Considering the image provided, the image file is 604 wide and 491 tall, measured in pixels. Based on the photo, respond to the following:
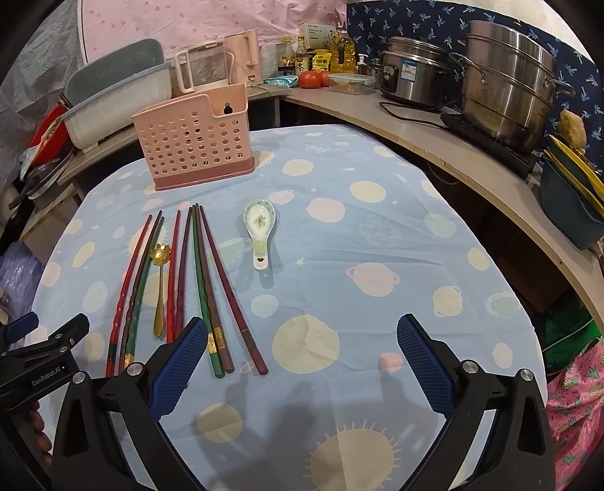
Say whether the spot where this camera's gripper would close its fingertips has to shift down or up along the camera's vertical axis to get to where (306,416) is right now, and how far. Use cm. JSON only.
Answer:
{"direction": "down", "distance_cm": 7.8}

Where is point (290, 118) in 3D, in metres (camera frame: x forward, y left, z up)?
(0.785, 0.053, 0.518)

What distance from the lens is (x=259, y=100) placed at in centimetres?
65.8

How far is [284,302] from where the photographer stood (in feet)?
0.666

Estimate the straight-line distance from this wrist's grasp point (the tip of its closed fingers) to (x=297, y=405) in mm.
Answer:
74

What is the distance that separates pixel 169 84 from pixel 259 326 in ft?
2.612

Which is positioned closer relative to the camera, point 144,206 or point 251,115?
point 144,206

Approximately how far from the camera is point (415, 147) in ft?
1.257

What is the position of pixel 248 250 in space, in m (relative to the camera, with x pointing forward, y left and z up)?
(0.244, 0.059, 0.004)

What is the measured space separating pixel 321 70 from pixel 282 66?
0.588ft

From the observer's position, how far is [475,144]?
42.5 centimetres

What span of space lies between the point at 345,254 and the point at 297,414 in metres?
0.160

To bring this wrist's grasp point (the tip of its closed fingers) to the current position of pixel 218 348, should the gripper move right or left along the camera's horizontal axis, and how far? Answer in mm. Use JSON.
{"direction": "left", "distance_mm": 69}

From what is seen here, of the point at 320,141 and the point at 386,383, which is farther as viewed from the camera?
the point at 320,141

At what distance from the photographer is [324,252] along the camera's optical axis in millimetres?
242

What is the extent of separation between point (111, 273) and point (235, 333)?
0.645 feet

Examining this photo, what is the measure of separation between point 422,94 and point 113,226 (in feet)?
2.939

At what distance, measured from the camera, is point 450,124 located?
17.56 inches

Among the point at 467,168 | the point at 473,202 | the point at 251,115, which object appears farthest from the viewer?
the point at 251,115

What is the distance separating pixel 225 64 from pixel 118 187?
1.923 feet

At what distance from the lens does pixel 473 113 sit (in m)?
0.392

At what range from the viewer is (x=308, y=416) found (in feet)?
0.452

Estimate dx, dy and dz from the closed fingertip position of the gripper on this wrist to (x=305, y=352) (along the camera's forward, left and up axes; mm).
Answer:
(43, 0, -40)

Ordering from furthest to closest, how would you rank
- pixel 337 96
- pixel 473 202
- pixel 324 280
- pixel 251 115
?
pixel 251 115 > pixel 337 96 > pixel 473 202 > pixel 324 280

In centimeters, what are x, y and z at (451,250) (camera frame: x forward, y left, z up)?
(24.2, -17.8, 0.5)

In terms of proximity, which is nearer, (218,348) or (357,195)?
(218,348)

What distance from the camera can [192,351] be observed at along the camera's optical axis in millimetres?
90
